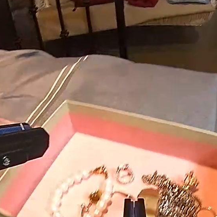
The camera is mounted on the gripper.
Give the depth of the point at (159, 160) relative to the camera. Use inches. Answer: It's roughly 10.3 in from the lens.
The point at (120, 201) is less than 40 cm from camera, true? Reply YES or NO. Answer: YES
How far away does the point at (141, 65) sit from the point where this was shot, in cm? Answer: It's 43.4 cm away.
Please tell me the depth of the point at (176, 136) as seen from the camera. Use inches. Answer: It's about 9.5 in away.
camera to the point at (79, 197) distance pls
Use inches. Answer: Looks like 9.4 in.
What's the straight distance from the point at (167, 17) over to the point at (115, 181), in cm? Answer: It's about 124.2 cm.
